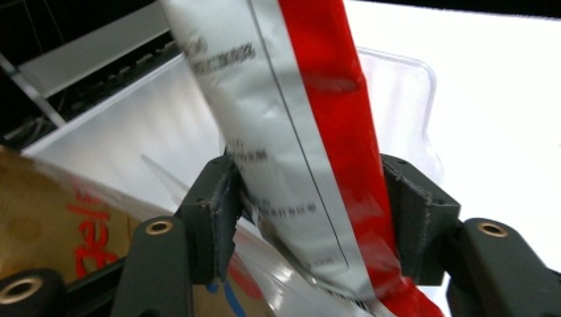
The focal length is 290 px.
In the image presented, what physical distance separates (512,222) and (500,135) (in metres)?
0.075

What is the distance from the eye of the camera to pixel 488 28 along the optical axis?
12.02 inches

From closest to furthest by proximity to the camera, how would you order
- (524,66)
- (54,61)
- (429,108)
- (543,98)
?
1. (429,108)
2. (543,98)
3. (524,66)
4. (54,61)

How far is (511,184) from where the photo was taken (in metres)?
0.182

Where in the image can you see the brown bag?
(53,218)

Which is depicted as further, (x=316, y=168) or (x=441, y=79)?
(x=441, y=79)

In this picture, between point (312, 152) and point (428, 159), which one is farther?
point (428, 159)

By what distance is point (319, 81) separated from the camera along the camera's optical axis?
0.063m

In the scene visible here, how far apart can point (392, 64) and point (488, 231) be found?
90 millimetres

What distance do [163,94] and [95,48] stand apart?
148.1cm

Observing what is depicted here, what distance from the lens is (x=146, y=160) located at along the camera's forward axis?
158 millimetres

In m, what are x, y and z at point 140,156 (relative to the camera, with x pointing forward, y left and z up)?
(0.157, 0.077, 0.001)

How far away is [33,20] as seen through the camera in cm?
127.7

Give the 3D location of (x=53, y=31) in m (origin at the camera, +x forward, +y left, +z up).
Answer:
(1.343, 1.069, 0.603)

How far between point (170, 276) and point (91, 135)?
0.115m

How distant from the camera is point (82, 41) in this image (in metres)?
1.265

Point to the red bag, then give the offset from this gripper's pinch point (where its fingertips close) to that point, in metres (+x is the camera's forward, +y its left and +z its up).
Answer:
(298, 132), offset (-0.047, 0.005, 0.013)

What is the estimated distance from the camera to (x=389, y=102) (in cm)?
14.2

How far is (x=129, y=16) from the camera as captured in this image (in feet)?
4.501
